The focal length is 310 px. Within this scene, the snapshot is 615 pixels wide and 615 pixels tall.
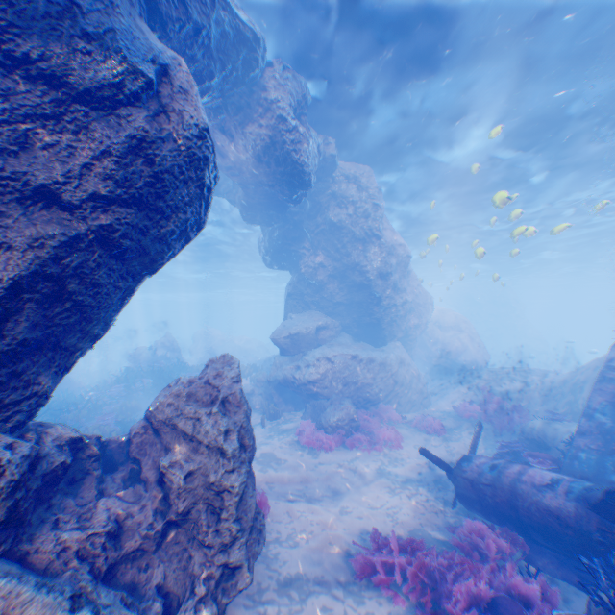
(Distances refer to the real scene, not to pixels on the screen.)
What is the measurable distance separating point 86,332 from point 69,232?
1.61 meters

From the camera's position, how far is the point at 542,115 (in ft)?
40.5

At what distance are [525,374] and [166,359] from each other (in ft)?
77.7

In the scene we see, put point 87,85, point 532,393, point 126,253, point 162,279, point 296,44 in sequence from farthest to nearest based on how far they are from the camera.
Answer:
point 162,279, point 532,393, point 296,44, point 126,253, point 87,85

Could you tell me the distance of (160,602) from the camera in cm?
407

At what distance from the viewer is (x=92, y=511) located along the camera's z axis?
4.57 metres

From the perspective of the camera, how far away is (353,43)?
927cm

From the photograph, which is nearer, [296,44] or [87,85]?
[87,85]

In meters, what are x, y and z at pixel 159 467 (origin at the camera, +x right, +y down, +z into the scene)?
(-2.63, 2.85, 5.48)

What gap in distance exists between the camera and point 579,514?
5.70 meters

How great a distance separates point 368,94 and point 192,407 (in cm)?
1193

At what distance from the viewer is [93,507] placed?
462cm

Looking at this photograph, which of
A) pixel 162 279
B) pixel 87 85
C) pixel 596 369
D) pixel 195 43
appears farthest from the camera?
pixel 162 279

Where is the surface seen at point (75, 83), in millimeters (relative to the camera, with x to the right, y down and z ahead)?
(-2966, -2867, 3930)

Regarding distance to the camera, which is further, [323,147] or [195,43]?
[323,147]

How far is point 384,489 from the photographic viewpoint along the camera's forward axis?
934cm

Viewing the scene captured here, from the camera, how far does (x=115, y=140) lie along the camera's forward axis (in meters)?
4.26

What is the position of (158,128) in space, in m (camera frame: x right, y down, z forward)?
(-2.22, -2.67, 4.57)

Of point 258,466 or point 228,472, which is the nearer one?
point 228,472

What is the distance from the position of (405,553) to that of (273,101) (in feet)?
40.5

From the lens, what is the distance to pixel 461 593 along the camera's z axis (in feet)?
16.6

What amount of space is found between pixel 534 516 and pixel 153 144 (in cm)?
985

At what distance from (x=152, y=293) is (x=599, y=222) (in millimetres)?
62516
